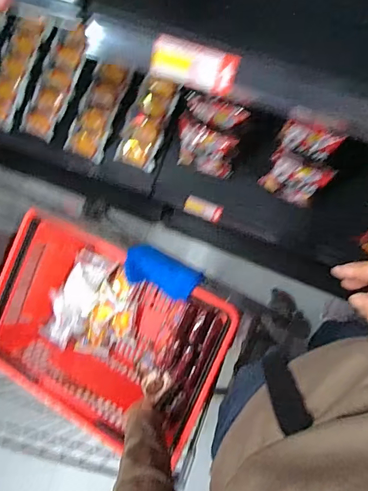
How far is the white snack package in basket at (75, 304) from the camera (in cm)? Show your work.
Edges: (97, 253), (52, 342)
Actual span ~ 24.0 cm
Span in pixels = sqrt((97 - 52)**2 + (342 - 253)**2) = 100 px
Focal length ~ 400 px
Distance = focal length * actual span / span in pixels = 400 * 24.0 / 100 = 96.0 cm
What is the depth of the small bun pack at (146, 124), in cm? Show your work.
Edges: (162, 78), (131, 166)
Actual span ~ 23.7 cm
Span in pixels = sqrt((162 - 131)**2 + (166 - 78)**2) = 93 px
Distance = focal length * actual span / span in pixels = 400 * 23.7 / 93 = 101.9 cm
